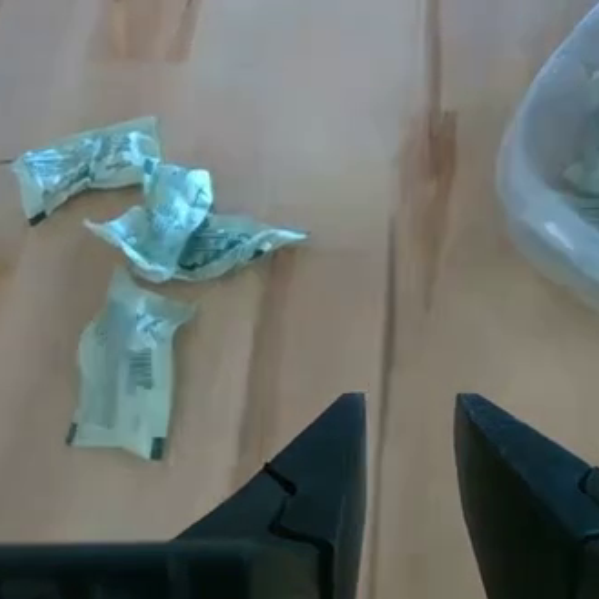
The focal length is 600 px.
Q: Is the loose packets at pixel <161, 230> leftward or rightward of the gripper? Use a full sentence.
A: The loose packets at pixel <161, 230> lies to the gripper's left.
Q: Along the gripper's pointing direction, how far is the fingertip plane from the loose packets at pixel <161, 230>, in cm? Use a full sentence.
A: Only counting the approach direction, the loose packets at pixel <161, 230> is forward of the fingertip plane by 9.7 cm.
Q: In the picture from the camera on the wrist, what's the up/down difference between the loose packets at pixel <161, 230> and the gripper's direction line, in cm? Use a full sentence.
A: In the gripper frame, the vertical correction needed to align with the loose packets at pixel <161, 230> is 1.6 cm up.
